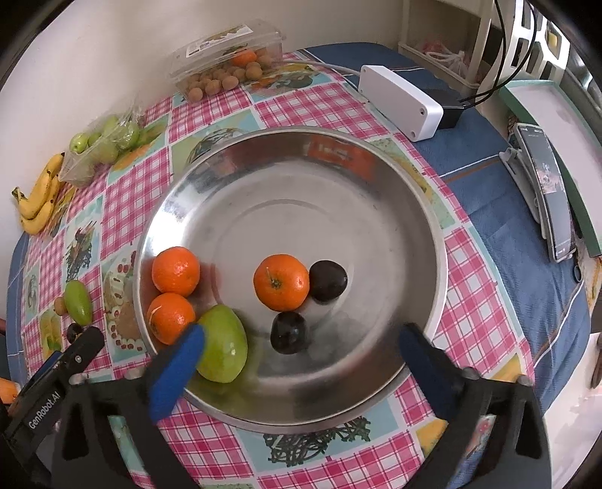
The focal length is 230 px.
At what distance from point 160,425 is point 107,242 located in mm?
210

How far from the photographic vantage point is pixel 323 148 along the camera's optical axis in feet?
0.59

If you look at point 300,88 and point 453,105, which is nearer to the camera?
point 453,105

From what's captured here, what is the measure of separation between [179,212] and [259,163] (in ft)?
0.28

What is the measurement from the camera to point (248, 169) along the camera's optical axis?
195mm

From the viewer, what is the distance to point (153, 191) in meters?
0.22

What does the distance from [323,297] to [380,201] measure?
8.8 centimetres

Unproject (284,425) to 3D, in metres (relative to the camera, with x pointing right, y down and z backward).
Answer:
(-0.009, 0.094, -0.105)

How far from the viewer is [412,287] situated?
0.14 m

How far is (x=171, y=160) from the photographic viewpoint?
0.23 meters

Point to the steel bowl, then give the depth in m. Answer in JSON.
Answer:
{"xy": [338, 196], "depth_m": 0.183}

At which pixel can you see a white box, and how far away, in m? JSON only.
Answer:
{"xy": [400, 101], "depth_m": 0.182}

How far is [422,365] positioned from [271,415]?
91 millimetres

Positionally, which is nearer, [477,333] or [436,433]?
[436,433]

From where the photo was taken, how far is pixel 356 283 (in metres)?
0.16

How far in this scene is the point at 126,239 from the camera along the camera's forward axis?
7.90 inches

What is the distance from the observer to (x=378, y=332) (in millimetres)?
144

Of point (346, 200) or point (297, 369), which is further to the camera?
point (346, 200)

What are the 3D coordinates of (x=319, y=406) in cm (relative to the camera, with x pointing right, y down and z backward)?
(1.1, 8.7, -11.6)
